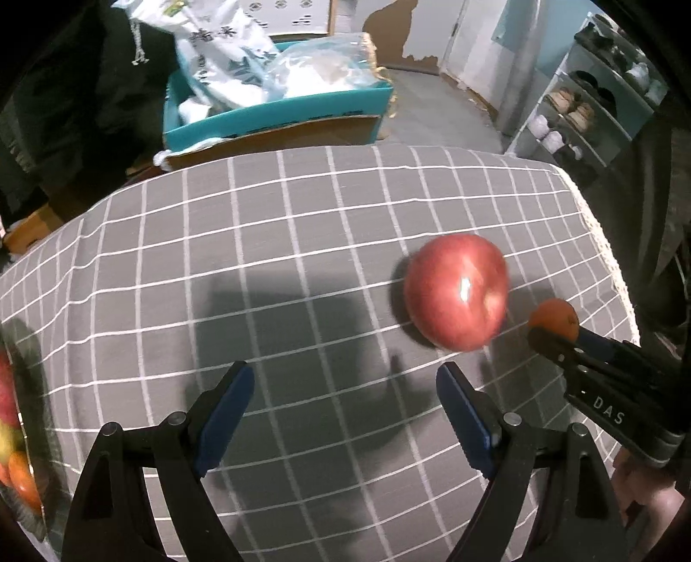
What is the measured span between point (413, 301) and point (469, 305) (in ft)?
0.10

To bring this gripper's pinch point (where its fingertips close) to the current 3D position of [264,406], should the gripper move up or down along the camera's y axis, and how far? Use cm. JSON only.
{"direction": "down", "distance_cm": 3.5}

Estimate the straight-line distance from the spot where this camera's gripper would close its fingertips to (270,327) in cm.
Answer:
5.9

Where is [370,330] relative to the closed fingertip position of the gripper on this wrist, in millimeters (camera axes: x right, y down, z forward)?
(18, -9, 46)

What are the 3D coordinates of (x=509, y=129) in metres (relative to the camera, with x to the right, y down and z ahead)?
(0.846, -0.826, 0.965)

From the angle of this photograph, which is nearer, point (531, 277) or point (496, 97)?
point (531, 277)

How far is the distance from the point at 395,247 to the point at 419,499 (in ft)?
0.61

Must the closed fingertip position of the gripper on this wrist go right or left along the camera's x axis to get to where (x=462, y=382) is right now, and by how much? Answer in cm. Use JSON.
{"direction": "right", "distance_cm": 4.6}

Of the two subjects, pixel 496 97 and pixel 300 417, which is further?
pixel 496 97

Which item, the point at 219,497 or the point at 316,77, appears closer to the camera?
the point at 219,497

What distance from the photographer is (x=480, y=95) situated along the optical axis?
3.602 feet

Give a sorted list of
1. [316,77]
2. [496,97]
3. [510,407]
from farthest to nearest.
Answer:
[496,97]
[316,77]
[510,407]

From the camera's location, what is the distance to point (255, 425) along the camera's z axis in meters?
0.14

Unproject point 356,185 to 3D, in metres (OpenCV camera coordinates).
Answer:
(0.010, -0.086, 0.203)

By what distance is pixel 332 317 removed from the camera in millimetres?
175

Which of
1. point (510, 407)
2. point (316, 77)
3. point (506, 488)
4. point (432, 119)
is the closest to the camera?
point (506, 488)

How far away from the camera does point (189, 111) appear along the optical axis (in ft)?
0.99

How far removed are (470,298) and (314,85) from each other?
0.39 m

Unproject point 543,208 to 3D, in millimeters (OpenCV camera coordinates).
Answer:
(240, -100, 240)

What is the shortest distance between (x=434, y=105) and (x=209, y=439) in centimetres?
141.6

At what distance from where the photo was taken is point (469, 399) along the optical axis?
3.17 inches

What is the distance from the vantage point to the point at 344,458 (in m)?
0.14

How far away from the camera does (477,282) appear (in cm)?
13.1

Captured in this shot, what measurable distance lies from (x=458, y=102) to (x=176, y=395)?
5.313 ft

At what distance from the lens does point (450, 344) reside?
14.0 cm

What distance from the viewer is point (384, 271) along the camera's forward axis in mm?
193

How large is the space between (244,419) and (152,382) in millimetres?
65
